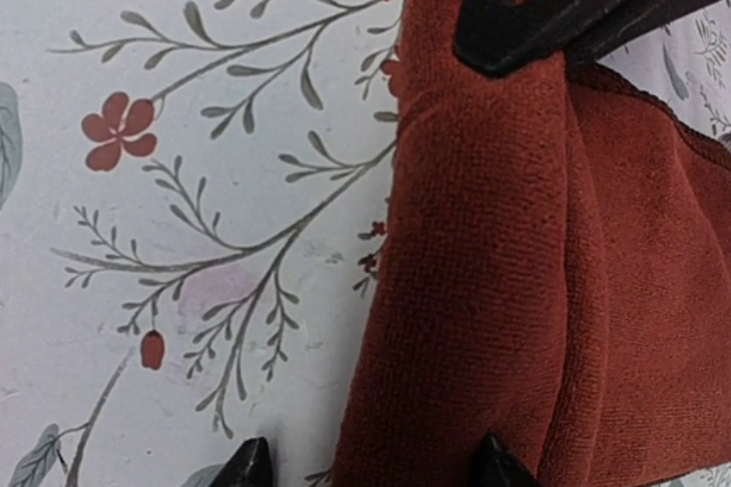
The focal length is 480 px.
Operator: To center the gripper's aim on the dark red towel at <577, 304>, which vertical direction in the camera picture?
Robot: up
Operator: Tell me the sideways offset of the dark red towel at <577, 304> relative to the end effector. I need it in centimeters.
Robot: 4.9 cm to the right
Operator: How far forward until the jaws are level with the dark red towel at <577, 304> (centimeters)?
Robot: approx. 2.2 cm
